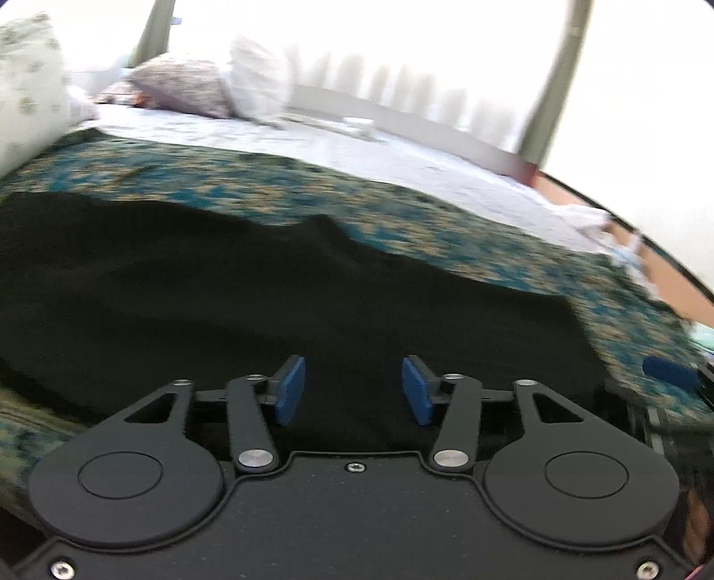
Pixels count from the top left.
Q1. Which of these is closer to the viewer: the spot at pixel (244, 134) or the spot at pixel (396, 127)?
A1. The spot at pixel (244, 134).

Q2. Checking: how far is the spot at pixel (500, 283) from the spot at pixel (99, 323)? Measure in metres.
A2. 0.443 m.

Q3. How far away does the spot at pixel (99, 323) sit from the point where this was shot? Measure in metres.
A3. 0.155 m.

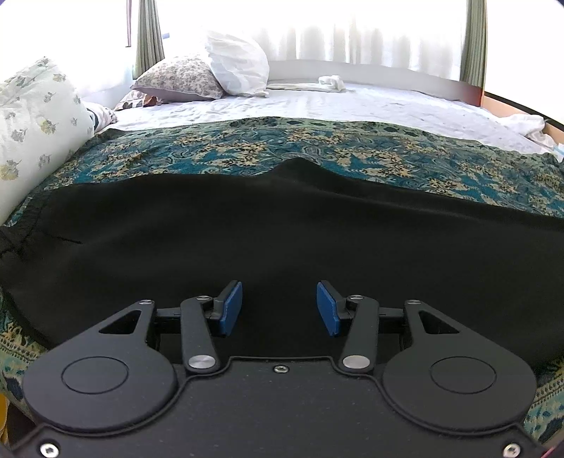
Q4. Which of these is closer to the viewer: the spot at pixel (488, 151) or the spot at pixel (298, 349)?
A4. The spot at pixel (298, 349).

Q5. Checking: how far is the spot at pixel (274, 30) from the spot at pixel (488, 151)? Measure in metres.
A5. 1.404 m.

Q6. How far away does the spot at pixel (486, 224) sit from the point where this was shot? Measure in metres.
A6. 0.228 m.

